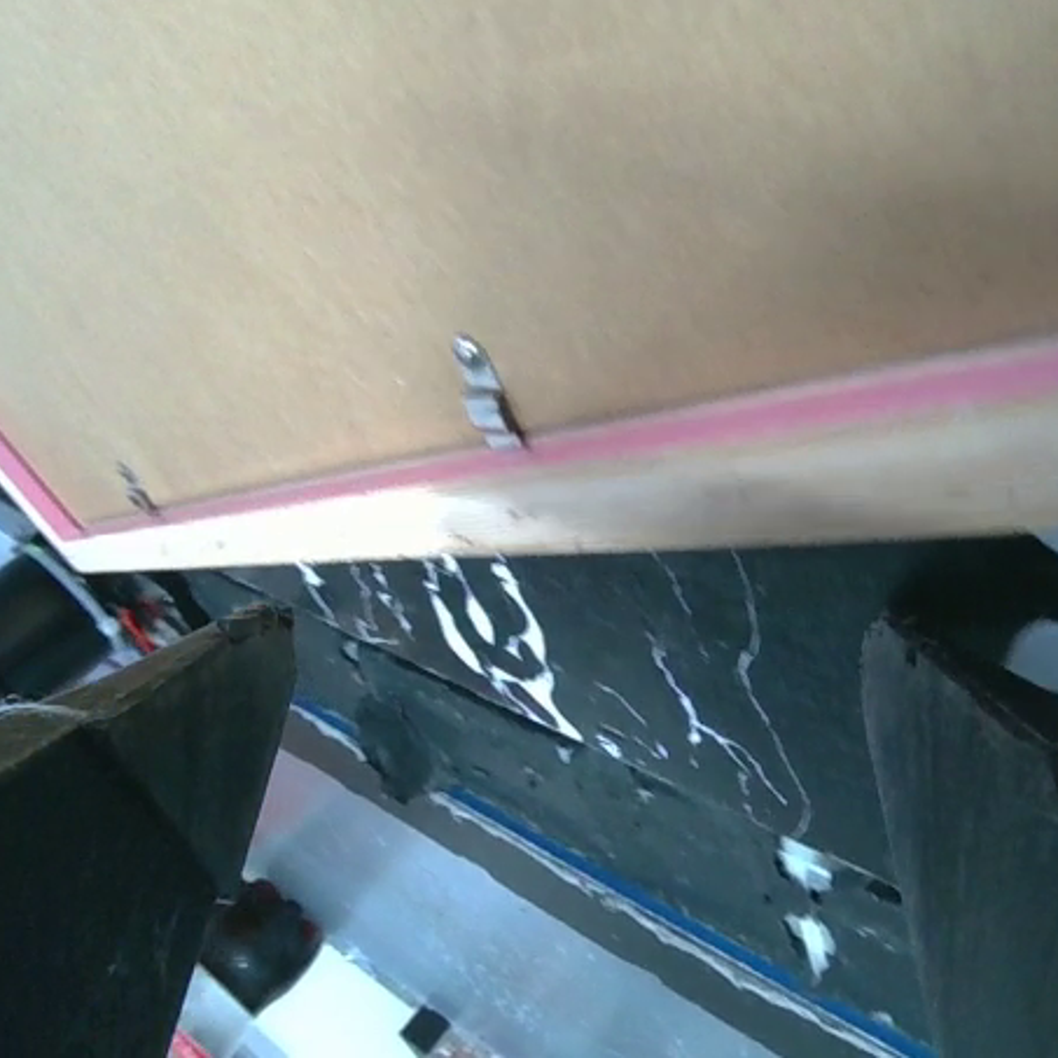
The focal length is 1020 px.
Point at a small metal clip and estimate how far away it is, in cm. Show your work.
Position in the image: (486, 405)
Edge pixels: (458, 335), (504, 447)
Size in the image = sqrt((504 - 458)^2 + (447 - 335)^2) = 121 px
Physical size: about 2.1 cm
Depth = focal length * physical size / size in the image = 1020 * 2.1 / 121 = 17.7 cm
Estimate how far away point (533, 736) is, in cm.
26.8
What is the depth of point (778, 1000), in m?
0.273
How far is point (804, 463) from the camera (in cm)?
12.2
